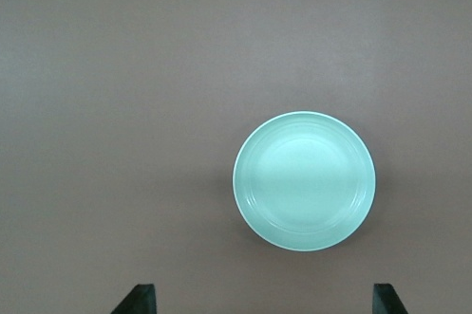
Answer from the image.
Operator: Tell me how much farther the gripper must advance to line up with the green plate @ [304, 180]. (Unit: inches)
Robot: 14.4 in
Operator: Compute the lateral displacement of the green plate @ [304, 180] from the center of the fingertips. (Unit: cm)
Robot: right by 3.2 cm
